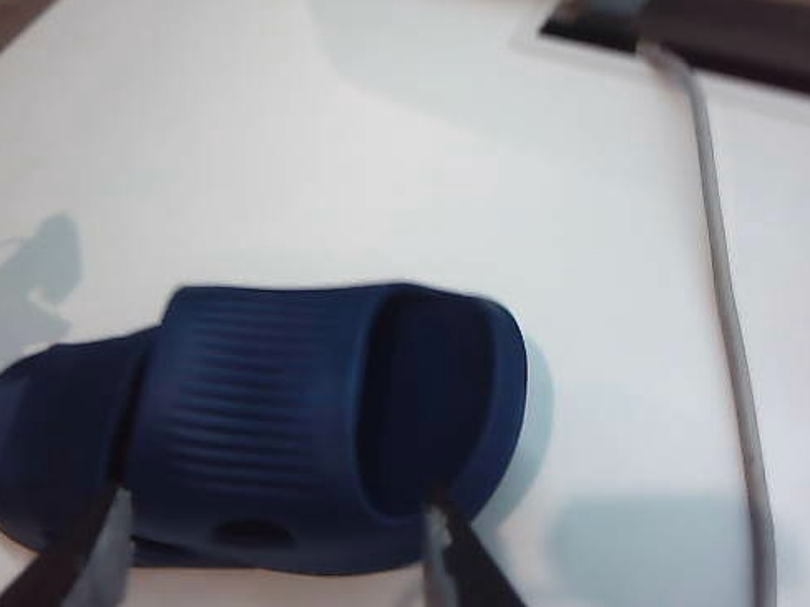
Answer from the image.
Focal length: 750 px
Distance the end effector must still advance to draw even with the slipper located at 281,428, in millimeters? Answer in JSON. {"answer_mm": 139}
